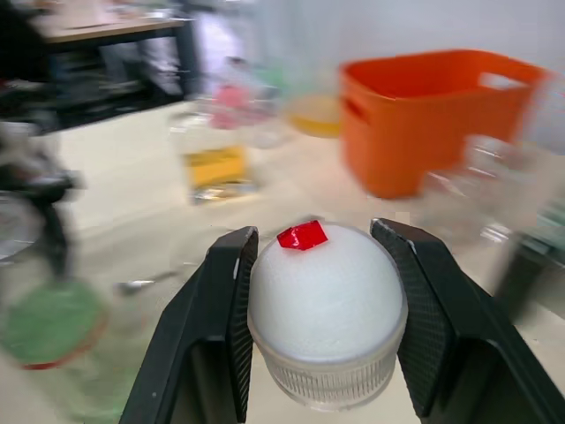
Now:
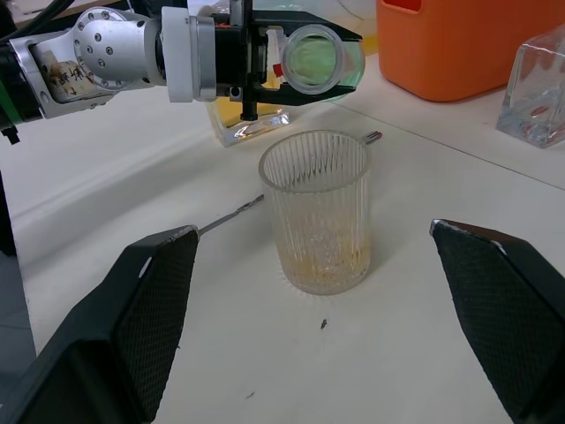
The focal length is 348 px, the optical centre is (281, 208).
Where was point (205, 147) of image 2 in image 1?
[178, 203]
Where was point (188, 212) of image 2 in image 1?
[146, 262]
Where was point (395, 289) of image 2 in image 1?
hidden
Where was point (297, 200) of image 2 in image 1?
hidden
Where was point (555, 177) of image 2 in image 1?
hidden
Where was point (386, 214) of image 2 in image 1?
hidden
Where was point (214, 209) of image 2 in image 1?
[167, 264]
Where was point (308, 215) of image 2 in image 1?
hidden
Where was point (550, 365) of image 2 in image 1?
on the gripper
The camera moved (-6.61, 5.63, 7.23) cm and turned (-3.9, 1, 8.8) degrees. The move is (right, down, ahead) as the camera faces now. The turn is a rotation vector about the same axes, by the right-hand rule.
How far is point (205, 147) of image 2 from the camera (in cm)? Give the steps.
Match in image 1: (178, 203)
Lens distortion: small
Corrected for the turn = (178, 203) rotated by (3.9, -1, -8.8) degrees = (170, 196)
Parallax in y = 196 - 147 = 49 px
Pixels from centre = 196 - 208 = -12 px
Depth = (focal length × move down - pixels from centre × move ahead) / parallax = (348 × 5.63 - (-12) × 7.23) / 49 = (1959.24 - (-86.76)) / 49 = 2046 / 49 = 41.8 cm
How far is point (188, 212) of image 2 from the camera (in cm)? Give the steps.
Match in image 1: (146, 262)
Lens distortion: small
Corrected for the turn = (146, 262) rotated by (3.9, -1, -8.8) degrees = (148, 259)
Parallax in y = 259 - 212 = 47 px
Pixels from centre = 259 - 208 = 51 px
Depth = (focal length × move down - pixels from centre × move ahead) / parallax = (348 × 5.63 - 51 × 7.23) / 47 = (1959.24 - 368.73) / 47 = 1590.51 / 47 = 33.8 cm
